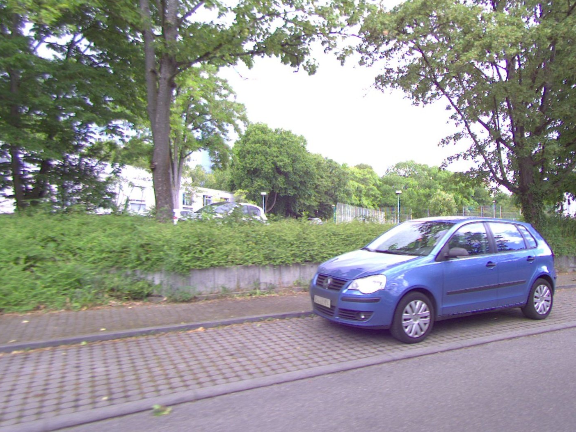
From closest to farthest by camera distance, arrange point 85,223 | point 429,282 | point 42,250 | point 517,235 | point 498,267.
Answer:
point 429,282 < point 498,267 < point 517,235 < point 42,250 < point 85,223

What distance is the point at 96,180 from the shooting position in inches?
495

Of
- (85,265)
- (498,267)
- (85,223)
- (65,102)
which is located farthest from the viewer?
(65,102)

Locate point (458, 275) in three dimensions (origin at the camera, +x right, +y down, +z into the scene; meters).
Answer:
(2.15, 0.72, 4.91)

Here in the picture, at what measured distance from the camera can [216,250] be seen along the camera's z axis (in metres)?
7.19

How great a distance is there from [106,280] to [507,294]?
239 inches

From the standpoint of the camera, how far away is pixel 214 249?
717cm

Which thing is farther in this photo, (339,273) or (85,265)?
(85,265)

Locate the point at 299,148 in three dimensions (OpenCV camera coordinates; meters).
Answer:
(1.88, -9.74, 60.84)

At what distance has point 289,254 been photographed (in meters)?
7.68

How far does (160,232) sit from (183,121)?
2682cm

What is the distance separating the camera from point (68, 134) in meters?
10.6

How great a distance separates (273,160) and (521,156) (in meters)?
49.4

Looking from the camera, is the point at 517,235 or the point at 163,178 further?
the point at 163,178

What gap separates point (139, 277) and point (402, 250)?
14.1 ft

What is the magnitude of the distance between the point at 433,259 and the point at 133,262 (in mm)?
4857

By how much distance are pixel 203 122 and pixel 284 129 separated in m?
28.6

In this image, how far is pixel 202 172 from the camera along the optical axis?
44919mm

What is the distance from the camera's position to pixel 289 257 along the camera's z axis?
761 cm

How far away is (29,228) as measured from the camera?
300 inches

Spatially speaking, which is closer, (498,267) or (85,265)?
(498,267)

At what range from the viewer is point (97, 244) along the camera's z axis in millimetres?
7324

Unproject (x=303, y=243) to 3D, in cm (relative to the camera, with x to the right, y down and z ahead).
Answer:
(31, 52, 796)
